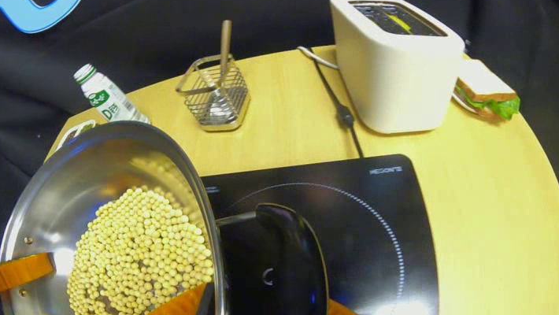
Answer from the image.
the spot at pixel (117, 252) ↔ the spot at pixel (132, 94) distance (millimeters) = 604
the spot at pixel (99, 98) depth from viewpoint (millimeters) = 354
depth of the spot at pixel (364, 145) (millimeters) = 334
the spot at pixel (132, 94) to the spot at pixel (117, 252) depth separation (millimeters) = 444
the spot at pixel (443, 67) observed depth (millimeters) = 222
